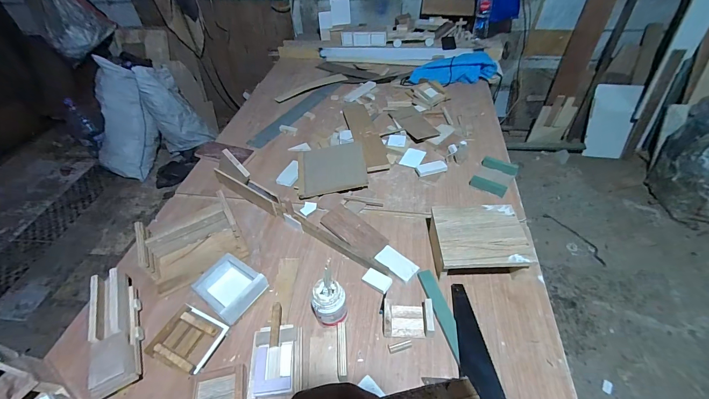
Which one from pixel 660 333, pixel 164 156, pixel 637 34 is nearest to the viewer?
pixel 660 333

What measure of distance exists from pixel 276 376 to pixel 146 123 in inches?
90.58

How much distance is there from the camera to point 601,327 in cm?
140.7

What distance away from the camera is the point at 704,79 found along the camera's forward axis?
1785 millimetres

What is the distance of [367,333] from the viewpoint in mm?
742

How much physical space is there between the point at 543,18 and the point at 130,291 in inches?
102.72

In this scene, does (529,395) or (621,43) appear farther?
(621,43)

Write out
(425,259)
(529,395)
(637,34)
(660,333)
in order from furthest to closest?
1. (637,34)
2. (660,333)
3. (425,259)
4. (529,395)

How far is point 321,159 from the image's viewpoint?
1.125 metres

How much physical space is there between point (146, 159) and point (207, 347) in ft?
6.841

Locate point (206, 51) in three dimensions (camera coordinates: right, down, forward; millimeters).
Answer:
(-1150, -1150, 2385)

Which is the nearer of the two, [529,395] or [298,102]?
[529,395]

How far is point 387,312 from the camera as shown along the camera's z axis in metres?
0.730

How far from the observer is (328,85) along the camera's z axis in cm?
157.1

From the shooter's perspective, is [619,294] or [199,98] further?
[199,98]

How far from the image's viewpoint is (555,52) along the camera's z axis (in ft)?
6.856

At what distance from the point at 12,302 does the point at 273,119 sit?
65.66 inches

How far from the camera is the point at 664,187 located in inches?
71.48

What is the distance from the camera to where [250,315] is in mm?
785

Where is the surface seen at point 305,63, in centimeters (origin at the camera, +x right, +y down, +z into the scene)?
(-29.0, -80.2, 180.8)

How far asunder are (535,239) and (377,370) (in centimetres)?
144.2

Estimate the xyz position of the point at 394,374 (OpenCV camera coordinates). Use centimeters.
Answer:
(8.8, 38.8, 68.0)

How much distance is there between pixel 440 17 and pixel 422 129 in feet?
3.788
